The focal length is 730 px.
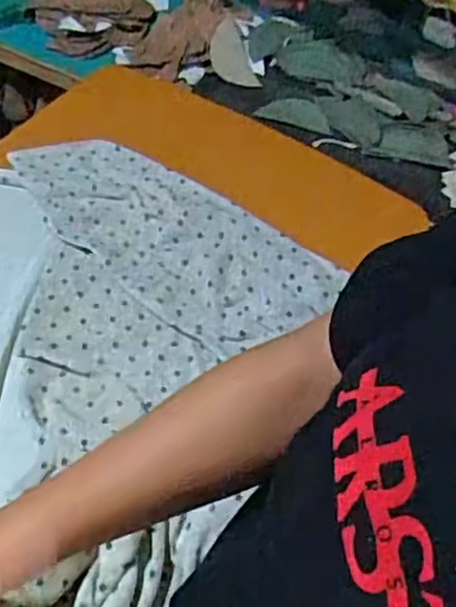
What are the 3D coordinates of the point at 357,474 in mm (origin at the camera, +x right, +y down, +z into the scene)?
(44, 58, 248)

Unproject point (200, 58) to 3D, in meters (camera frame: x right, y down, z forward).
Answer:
(-0.039, -0.351, 1.055)

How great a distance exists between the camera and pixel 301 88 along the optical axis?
1.04 meters

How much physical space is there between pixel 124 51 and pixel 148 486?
2.743ft

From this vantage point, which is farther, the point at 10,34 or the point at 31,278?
the point at 10,34

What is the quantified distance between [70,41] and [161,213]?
0.46 metres

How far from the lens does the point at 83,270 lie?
0.75m

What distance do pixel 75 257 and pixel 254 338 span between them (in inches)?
8.27

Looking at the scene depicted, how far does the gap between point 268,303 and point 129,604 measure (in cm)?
29.8

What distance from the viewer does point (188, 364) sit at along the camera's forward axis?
2.253ft

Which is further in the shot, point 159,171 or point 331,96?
point 331,96

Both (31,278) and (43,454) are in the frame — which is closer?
(43,454)

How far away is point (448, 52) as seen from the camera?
1.07m

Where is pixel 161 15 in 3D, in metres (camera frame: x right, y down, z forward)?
(-0.099, -0.433, 1.108)

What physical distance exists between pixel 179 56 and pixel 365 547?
93.4 cm

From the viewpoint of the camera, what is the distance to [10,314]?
718 millimetres

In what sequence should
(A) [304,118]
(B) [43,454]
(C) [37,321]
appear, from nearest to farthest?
(B) [43,454]
(C) [37,321]
(A) [304,118]

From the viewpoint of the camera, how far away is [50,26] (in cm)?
109.0

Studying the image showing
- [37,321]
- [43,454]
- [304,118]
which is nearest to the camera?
[43,454]

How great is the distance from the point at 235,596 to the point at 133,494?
81 millimetres

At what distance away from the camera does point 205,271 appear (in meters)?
0.74

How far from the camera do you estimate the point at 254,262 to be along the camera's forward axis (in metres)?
0.74

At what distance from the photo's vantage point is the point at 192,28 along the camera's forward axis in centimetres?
105.4
